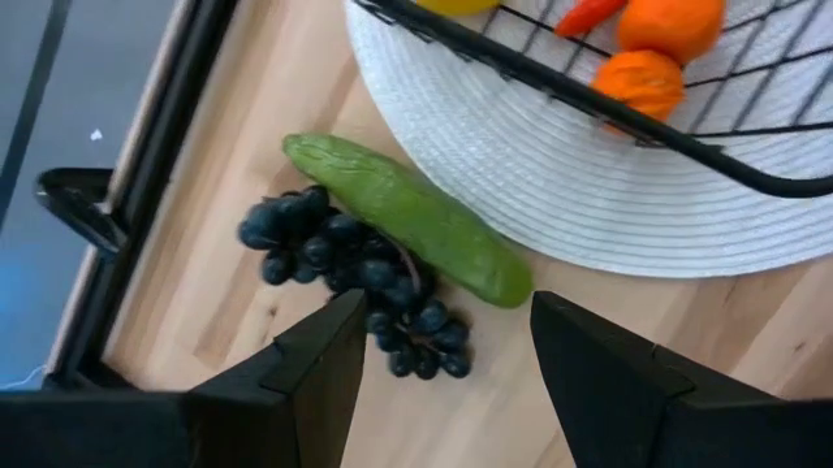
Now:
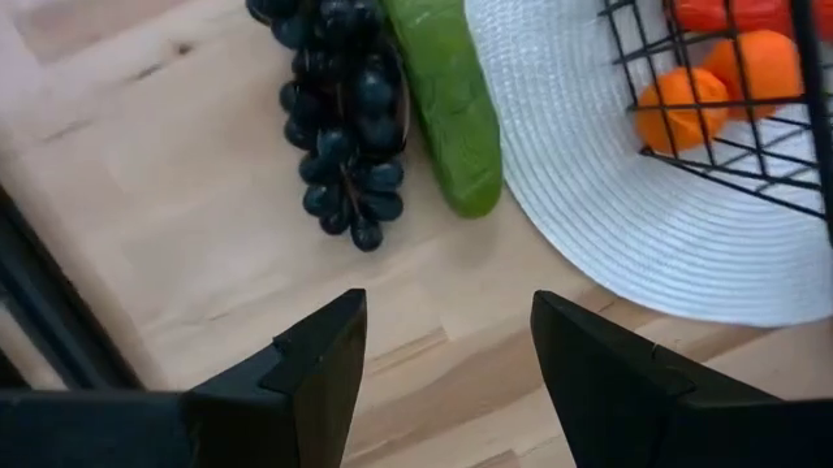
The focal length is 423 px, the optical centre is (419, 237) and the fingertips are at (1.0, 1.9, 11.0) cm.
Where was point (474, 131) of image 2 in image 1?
[467, 244]
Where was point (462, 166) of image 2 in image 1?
[478, 273]
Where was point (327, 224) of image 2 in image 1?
[421, 373]
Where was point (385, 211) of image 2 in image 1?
[455, 338]
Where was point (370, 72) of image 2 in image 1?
[367, 260]
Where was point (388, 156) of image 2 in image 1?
[422, 304]
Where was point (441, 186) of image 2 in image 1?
[478, 296]
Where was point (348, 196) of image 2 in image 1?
[421, 345]
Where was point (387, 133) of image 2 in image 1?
[407, 290]
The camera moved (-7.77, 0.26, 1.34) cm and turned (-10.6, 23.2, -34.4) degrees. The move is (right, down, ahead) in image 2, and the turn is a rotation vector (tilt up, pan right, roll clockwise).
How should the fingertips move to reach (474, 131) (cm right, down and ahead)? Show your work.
In image 1: (467, 244)
Lens distortion: small
With the camera's turn undone = (467, 244) rotated by (10.6, -23.2, 34.4) degrees = (313, 143)
Shift in x = 313 - 474 = -161 px
Pixels from centre = 313 - 419 = -106 px
Depth = (focal length * move right - pixels from centre * move ahead) / shift = (423 * (-7.77) - (-106) * 1.34) / (-161) = (-3286.71 - (-142.04)) / (-161) = -3144.67 / (-161) = 19.5 cm
Right of the camera = (x - centre x) * depth / focal length = (474 - 419) * 19.5 / 423 = 2.5 cm
Down from the camera = (y - centre y) * depth / focal length = (131 - 237) * 19.5 / 423 = -4.9 cm
From the fingertips = (right, down, depth) - fingertips = (2.5, -4.9, 19.5) - (1.0, 1.9, 11.0) = (1.5, -6.8, 8.5) cm
Is that point where the fingertips would close? no
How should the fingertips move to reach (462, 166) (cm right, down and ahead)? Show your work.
In image 1: (478, 273)
Lens distortion: small
With the camera's turn undone = (478, 273) rotated by (10.6, -23.2, 34.4) degrees = (305, 174)
Shift in x = 305 - 462 = -157 px
Pixels from centre = 305 - 419 = -114 px
Depth = (focal length * move right - pixels from centre * move ahead) / shift = (423 * (-7.77) - (-114) * 1.34) / (-157) = (-3286.71 - (-152.76)) / (-157) = -3133.95 / (-157) = 20.0 cm
Right of the camera = (x - centre x) * depth / focal length = (462 - 419) * 20.0 / 423 = 2.0 cm
Down from the camera = (y - centre y) * depth / focal length = (166 - 237) * 20.0 / 423 = -3.4 cm
From the fingertips = (right, down, depth) - fingertips = (2.0, -3.4, 20.0) - (1.0, 1.9, 11.0) = (1.0, -5.3, 9.0) cm
Is that point where the fingertips would close? no
